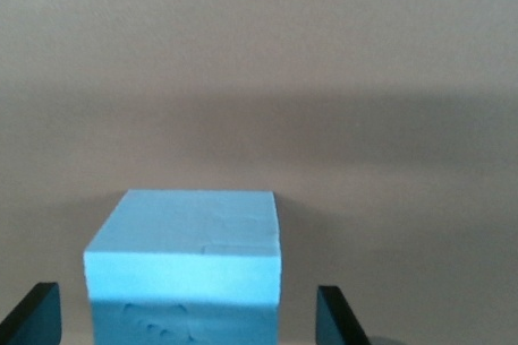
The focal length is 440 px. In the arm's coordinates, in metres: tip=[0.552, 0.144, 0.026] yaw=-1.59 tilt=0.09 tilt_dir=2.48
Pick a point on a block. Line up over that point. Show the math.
Block: at (185, 300)
Going straight down, the gripper lands at: (192, 295)
Offset right in the picture ≈ 0.002 m
Offset up in the picture ≈ 0.017 m
Picture right, in the arm's axes = (cos(yaw), sin(yaw)) = (cos(-1.59), sin(-1.59)) = (-0.019, -1.000)
Picture up, in the arm's axes = (-sin(yaw), cos(yaw)) = (1.000, -0.019)
Move = offset right × picture right + offset up × picture up = 0.002 × (-0.019, -1.000) + 0.017 × (1.000, -0.019) = (0.017, -0.002) m
New position = tip + move = (0.552, 0.144) + (0.017, -0.002) = (0.569, 0.142) m
Distance to move = √(0.017² + (-0.002)²) = 0.017 m
Already lined up (within 0.02 m)? 0.017 < 0.02, so yes
